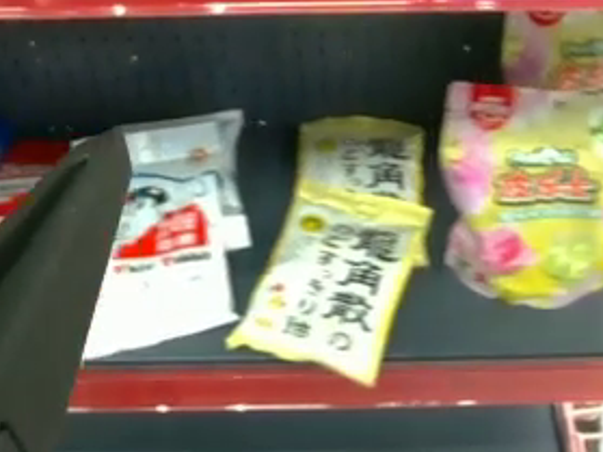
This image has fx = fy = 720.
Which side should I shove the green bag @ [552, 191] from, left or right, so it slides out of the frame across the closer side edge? left
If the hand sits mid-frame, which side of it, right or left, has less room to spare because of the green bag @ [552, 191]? right
